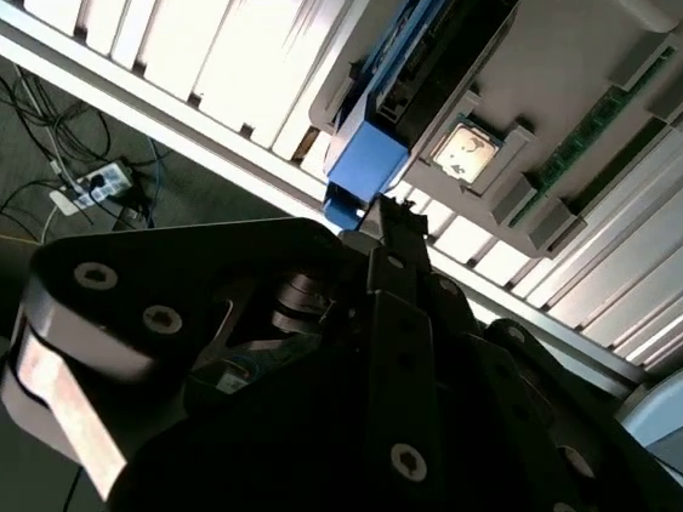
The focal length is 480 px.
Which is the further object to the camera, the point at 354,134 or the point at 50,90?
the point at 50,90

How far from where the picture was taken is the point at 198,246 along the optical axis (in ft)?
0.311

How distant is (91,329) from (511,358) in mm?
79

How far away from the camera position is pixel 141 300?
0.249 ft

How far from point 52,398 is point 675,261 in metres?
0.425

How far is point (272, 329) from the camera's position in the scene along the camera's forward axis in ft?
0.364

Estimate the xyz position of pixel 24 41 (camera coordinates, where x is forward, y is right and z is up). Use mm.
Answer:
(314, -206, 139)

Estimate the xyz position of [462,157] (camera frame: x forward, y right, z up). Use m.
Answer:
(0.317, 0.080, 0.065)

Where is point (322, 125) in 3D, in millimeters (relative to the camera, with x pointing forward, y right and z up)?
(325, -13, 88)

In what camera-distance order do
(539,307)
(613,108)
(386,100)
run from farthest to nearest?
(539,307) → (613,108) → (386,100)

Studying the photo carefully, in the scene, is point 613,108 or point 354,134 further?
point 613,108

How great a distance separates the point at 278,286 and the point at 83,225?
1422 mm

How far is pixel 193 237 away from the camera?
9.7 cm

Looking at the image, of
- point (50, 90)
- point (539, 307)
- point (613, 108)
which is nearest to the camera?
point (613, 108)

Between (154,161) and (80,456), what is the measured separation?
50.29 inches

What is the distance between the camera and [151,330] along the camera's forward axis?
0.072 metres

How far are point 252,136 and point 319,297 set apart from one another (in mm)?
251

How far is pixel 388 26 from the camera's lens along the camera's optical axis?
0.947 ft

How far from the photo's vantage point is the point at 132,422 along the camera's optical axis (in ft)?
0.226

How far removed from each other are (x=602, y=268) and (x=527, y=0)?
21.2 cm

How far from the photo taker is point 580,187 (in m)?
0.336

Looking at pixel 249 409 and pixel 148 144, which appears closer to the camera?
pixel 249 409

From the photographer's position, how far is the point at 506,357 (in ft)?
0.325
